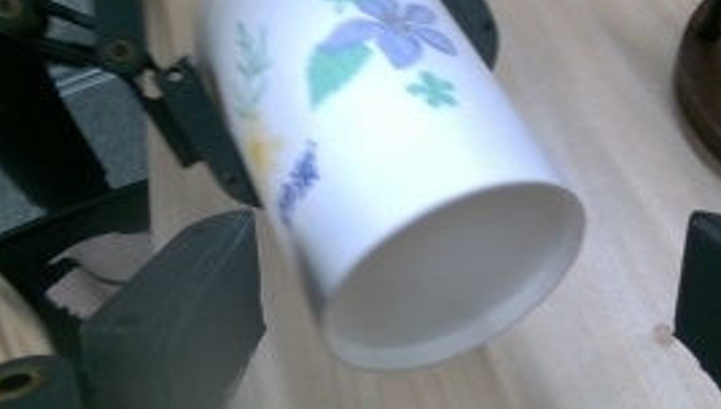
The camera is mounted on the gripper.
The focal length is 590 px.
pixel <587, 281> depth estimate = 0.17 m
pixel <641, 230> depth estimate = 0.18 m
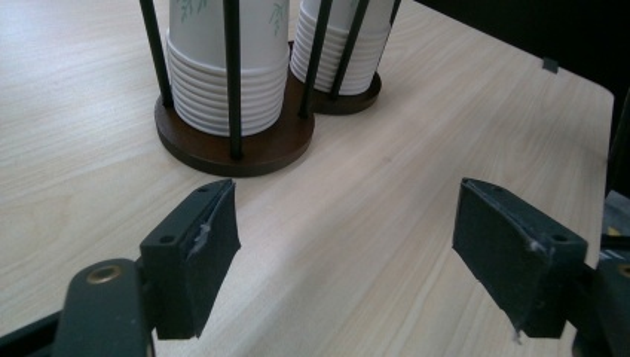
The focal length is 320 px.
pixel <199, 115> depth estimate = 0.19 m
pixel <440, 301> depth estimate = 0.17 m
